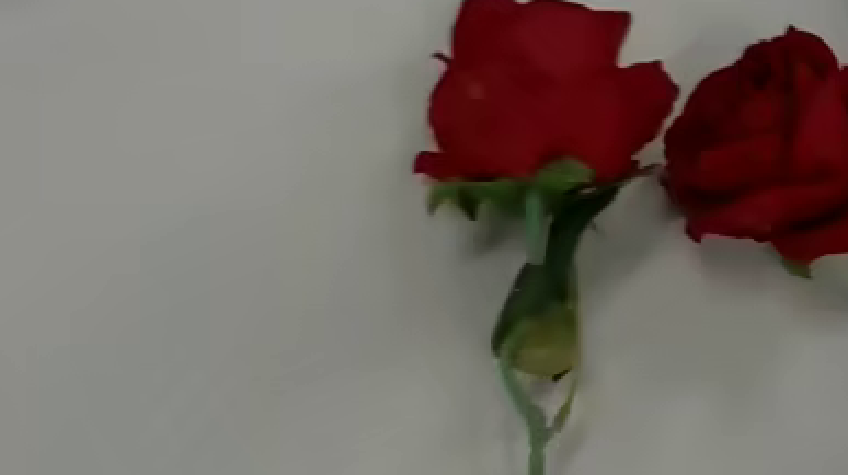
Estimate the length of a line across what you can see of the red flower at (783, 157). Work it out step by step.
True span ≈ 7.7 cm
Edges: (737, 64), (831, 252)
Span in the image = √((831 - 737)² + (252 - 64)²) = 210 px
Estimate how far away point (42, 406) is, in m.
0.280
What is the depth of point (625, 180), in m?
0.306
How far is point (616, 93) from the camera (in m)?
0.273
